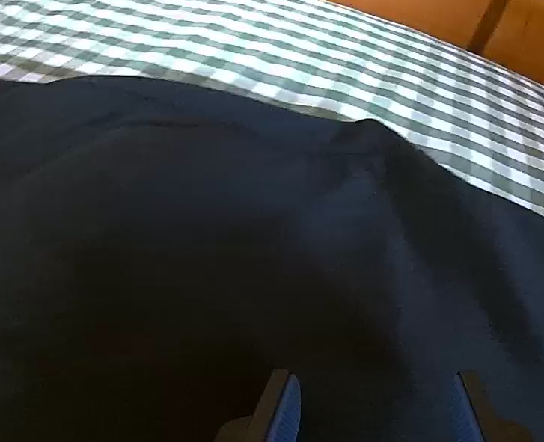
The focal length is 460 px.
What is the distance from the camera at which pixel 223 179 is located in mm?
182

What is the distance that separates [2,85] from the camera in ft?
0.688

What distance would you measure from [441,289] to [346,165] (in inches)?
2.79

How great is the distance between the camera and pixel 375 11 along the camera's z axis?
47.6cm

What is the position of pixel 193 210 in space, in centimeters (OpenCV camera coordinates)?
(-2.9, -0.4, 16.9)

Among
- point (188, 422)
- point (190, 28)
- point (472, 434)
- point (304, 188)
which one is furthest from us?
point (190, 28)

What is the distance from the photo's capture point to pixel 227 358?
0.131 m

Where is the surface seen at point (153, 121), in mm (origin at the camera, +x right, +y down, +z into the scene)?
(-55, -44, 200)

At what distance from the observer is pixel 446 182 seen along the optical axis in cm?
20.0

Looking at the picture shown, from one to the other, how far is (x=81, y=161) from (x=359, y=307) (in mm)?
124

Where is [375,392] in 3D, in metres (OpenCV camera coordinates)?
(0.030, 0.051, 0.129)

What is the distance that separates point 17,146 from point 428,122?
0.246 meters

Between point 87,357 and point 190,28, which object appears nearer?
point 87,357

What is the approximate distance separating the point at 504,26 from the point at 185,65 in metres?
0.362

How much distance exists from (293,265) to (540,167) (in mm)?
222

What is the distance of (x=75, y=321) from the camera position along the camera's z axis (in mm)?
130

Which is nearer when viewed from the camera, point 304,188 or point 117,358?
point 117,358

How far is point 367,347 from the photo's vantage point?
139mm

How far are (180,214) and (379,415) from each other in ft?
0.318

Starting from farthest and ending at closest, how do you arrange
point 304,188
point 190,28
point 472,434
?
point 190,28 > point 304,188 > point 472,434

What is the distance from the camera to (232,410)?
121 mm

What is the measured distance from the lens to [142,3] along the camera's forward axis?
36.4 centimetres
